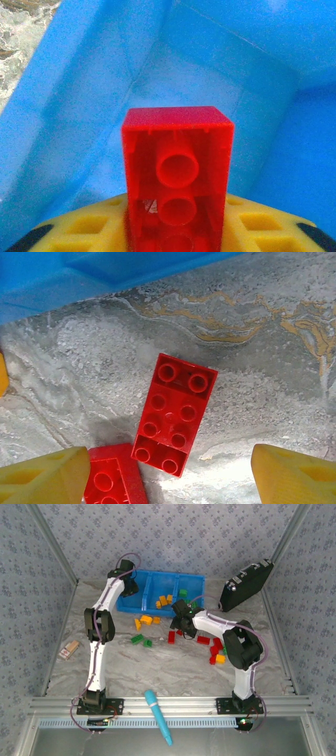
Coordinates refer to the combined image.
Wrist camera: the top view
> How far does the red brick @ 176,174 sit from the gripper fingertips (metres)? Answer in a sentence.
The Euclidean distance from the gripper fingertips to the red brick @ 176,174 is 0.033 m.
